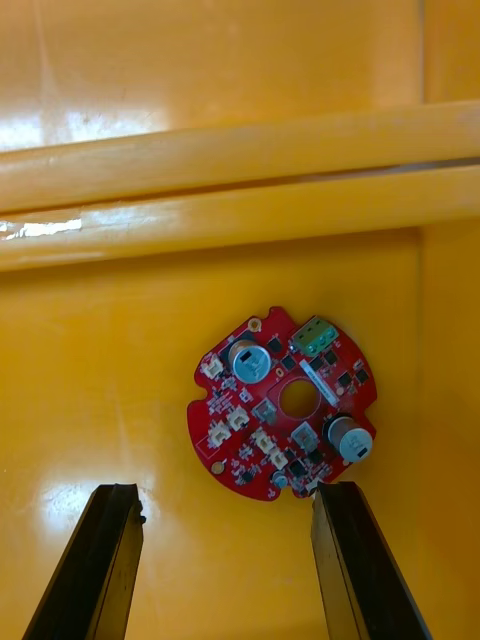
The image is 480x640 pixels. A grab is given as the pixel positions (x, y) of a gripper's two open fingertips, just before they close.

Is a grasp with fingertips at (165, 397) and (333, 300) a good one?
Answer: Yes

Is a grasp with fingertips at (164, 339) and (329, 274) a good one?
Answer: No

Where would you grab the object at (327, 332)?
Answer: [[221, 497], [367, 397]]

